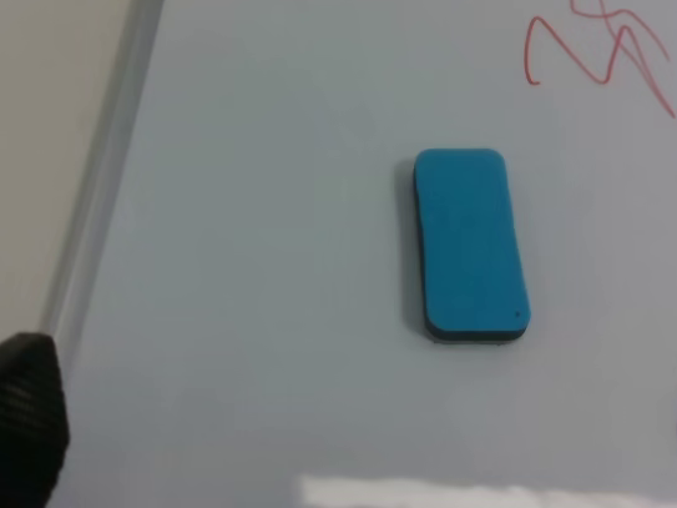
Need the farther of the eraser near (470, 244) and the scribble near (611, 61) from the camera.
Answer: The scribble.
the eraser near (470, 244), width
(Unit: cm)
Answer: 5.0 cm.
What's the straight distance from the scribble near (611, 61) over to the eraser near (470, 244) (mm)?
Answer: 175 mm.
